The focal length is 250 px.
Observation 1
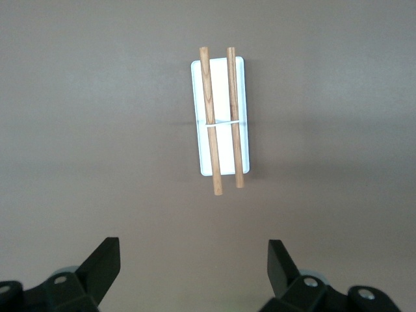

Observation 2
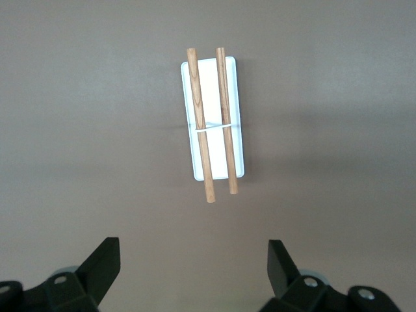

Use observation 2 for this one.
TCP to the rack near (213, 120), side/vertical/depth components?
You'd move 1.7 centimeters to the right, 10.9 centimeters up and 35.8 centimeters forward.

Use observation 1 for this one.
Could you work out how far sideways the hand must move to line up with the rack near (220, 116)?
My estimate is 3.2 centimeters to the right.

